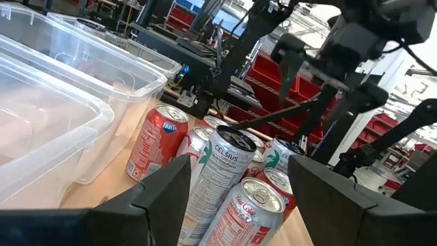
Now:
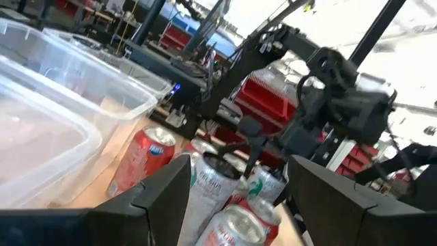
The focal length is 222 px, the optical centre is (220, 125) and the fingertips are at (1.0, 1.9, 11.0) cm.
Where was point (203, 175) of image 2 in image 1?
[219, 147]
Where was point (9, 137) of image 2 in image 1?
[25, 119]
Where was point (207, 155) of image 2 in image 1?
[221, 129]
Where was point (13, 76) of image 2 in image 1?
[25, 59]
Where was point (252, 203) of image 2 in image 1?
[270, 175]
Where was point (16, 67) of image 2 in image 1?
[24, 50]
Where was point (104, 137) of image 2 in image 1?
[117, 115]
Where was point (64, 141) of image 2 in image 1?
[78, 120]
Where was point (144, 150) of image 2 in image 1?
[157, 128]
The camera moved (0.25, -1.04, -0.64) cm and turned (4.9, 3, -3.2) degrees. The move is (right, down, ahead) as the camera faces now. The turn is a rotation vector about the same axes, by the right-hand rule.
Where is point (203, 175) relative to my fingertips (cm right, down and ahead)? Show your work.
Match in image 1: (219, 147)
Lens distortion: small
With the camera's turn undone = (219, 147) rotated by (-4.9, -3, 3.2) degrees = (205, 166)
Disparity in y = 166 - 175 = -9 px, too small to triangulate
Estimated depth ~ 24.6 cm
Right of the camera = (x - centre x) * depth / focal length = (203 - 220) * 24.6 / 222 = -1.9 cm
Down from the camera = (y - centre y) * depth / focal length = (175 - 125) * 24.6 / 222 = 5.5 cm
Offset = (right, down, depth) - fingertips = (-1.9, 5.5, 24.6) - (1.0, 1.9, 11.0) = (-2.9, 3.6, 13.6) cm
Between the fingers? no
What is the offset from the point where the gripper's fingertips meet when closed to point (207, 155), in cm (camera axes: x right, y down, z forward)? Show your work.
Match in image 1: (221, 129)
Lens distortion: small
With the camera's turn undone = (221, 129) rotated by (-4.9, -3, 3.2) degrees = (209, 148)
Disparity in y = 148 - 155 = -7 px, too small to triangulate
Estimated depth ~ 27.2 cm
Right of the camera = (x - centre x) * depth / focal length = (207 - 220) * 27.2 / 222 = -1.6 cm
Down from the camera = (y - centre y) * depth / focal length = (155 - 125) * 27.2 / 222 = 3.7 cm
Offset = (right, down, depth) - fingertips = (-1.6, 3.7, 27.2) - (1.0, 1.9, 11.0) = (-2.6, 1.8, 16.2) cm
Between the fingers? no
